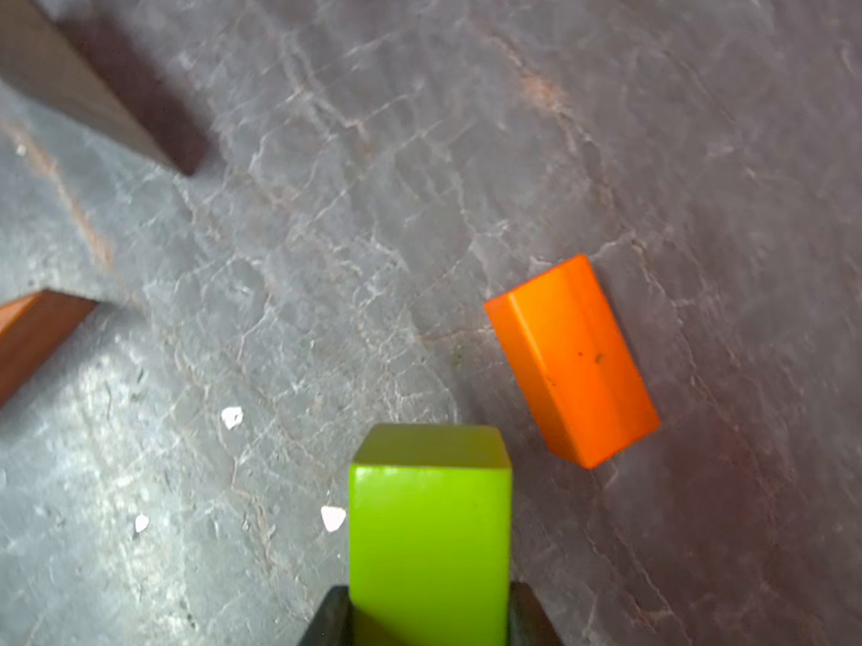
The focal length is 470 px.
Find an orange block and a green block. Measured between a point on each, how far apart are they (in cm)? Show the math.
Orange block: pixel (570, 361), depth ≈ 15.0 cm
Green block: pixel (430, 515), depth ≈ 8.4 cm
Gap across the image ≈ 5.2 cm
Depth gap = 15.0 - 8.4 = 6.6 cm
Distance = sqrt(gap across the image^2 + depth gap^2) = sqrt(5.2^2 + 6.6^2) = 8.4 cm
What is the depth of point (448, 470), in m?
0.083
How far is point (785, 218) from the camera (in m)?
0.198
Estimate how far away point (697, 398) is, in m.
0.190
